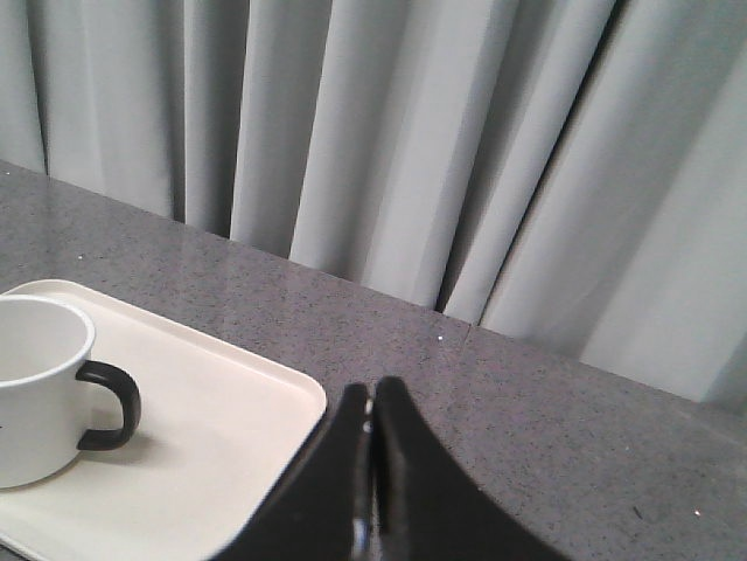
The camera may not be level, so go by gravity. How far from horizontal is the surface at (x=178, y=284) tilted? 0 deg
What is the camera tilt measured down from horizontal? 28 deg
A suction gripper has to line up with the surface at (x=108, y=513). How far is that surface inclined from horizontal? 1 deg
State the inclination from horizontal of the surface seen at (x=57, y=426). 88 deg
